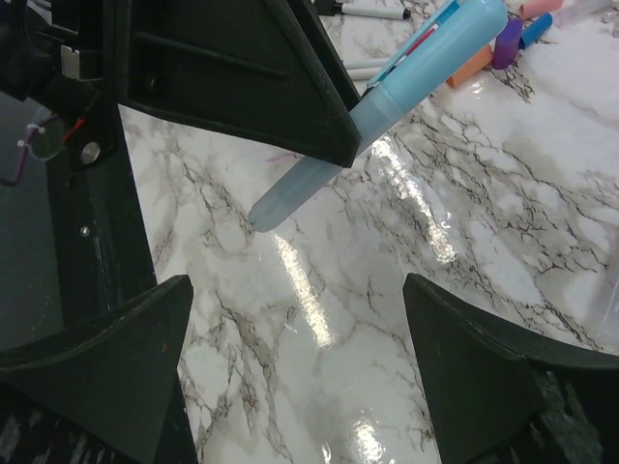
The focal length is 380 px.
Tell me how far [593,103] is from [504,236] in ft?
0.410

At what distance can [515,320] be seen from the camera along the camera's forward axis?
0.879ft

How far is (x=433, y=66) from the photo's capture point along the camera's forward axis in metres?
0.117

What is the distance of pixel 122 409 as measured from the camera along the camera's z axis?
0.311 ft

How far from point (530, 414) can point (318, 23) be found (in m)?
0.140

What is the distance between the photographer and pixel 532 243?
0.911 feet

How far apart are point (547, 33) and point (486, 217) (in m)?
0.171

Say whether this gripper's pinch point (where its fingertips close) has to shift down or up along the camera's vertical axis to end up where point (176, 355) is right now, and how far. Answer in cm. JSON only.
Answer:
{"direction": "down", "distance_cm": 2.3}

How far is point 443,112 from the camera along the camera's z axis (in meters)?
0.329

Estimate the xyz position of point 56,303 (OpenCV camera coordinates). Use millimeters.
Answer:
(-286, 77, 420)

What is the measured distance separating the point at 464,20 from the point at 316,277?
24.2 centimetres

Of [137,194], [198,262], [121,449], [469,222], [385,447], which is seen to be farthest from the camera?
[137,194]

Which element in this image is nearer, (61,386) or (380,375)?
(61,386)

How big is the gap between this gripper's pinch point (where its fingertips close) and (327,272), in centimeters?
17.8

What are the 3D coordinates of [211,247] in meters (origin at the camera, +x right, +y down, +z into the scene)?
(-0.099, 0.014, 0.373)

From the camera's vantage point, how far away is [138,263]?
15.69 inches

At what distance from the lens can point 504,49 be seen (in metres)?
0.301

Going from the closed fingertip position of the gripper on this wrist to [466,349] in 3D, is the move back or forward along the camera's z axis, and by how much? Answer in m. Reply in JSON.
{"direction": "back", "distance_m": 0.059}

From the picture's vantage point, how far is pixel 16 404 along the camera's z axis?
0.062m

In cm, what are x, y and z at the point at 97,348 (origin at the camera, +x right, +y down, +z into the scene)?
(-4.8, 2.6, 8.5)

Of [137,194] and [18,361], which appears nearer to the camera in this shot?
[18,361]

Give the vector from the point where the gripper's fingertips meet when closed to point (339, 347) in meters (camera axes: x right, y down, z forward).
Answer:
(0.028, 0.071, 0.155)

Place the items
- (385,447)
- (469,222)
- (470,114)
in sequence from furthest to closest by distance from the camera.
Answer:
(470,114), (469,222), (385,447)

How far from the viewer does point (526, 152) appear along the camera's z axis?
0.297m

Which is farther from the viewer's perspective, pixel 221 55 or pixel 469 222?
pixel 469 222

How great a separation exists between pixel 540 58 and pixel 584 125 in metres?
0.071

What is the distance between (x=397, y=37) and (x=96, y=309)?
0.414 metres
